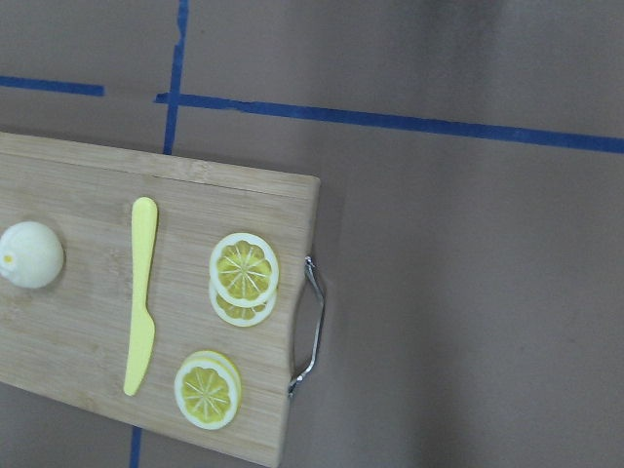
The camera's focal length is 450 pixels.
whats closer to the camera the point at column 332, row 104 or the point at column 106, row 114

It looks like the point at column 332, row 104 is nearer.

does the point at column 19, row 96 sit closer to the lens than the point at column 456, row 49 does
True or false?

false

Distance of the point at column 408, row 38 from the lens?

Close to 33.5 cm.

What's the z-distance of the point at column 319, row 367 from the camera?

I'd say 36.9 cm.

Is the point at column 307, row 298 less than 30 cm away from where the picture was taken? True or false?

false

